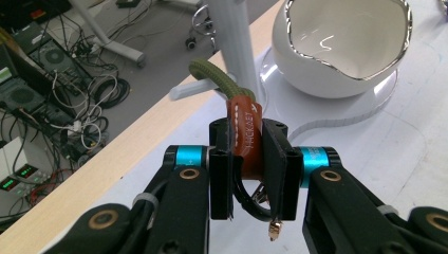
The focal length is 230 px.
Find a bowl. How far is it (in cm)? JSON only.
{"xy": [341, 39], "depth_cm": 28.3}
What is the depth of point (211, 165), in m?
0.073
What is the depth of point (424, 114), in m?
0.255
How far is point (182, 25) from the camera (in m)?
1.588
